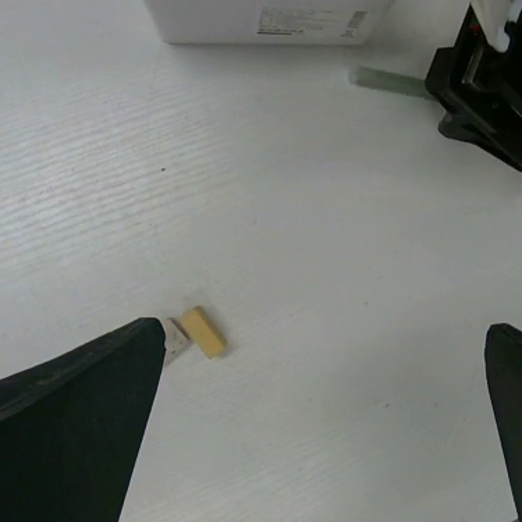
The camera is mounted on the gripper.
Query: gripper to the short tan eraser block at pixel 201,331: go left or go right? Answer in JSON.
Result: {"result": "left"}
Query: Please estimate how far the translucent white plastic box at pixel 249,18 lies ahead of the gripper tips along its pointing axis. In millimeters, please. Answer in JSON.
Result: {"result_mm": 233}
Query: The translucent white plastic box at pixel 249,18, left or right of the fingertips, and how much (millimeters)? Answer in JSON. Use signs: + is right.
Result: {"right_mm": -49}
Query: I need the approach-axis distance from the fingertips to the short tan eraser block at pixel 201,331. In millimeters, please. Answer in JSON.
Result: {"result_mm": 102}
